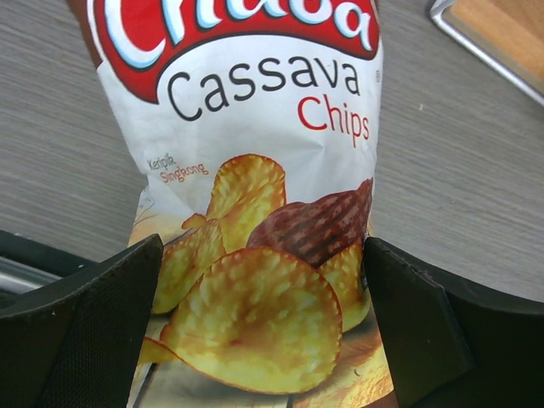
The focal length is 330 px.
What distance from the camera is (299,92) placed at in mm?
123

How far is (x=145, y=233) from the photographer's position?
138 millimetres

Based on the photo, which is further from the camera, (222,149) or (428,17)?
(428,17)

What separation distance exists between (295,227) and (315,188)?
0.053ft

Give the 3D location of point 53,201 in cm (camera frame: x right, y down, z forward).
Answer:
(-14.0, -0.3, 21.1)

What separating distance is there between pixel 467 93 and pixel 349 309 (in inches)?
7.20

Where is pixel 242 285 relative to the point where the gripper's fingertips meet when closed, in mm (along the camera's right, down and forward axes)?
(-7, 10, -31)

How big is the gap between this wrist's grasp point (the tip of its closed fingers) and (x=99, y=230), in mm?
128

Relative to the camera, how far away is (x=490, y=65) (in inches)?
8.69

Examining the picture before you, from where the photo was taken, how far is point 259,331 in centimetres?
12.0

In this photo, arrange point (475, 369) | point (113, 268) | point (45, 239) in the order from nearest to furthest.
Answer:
point (475, 369)
point (113, 268)
point (45, 239)

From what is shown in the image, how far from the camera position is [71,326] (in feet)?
0.261

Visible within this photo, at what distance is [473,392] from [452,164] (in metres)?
0.185

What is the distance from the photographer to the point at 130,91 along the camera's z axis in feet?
0.425

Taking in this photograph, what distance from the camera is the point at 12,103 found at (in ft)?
0.663

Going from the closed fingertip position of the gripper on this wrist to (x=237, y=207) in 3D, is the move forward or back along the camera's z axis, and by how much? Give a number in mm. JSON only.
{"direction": "back", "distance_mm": 26}

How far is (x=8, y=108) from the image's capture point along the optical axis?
20.2 centimetres

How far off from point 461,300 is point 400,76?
0.591ft

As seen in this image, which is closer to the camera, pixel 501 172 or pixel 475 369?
pixel 475 369

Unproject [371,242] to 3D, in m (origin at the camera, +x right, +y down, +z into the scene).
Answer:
(0.041, 0.015, 0.140)

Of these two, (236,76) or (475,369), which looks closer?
(475,369)

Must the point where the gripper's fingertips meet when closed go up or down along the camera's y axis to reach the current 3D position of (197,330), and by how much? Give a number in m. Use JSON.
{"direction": "down", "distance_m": 0.027}

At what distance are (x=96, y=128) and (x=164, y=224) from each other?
0.376ft

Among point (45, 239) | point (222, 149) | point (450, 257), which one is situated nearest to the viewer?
point (222, 149)

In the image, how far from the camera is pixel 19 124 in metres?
0.204

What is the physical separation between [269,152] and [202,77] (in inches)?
1.48

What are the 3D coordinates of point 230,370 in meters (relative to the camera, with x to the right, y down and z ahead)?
(-0.015, 0.060, 0.120)
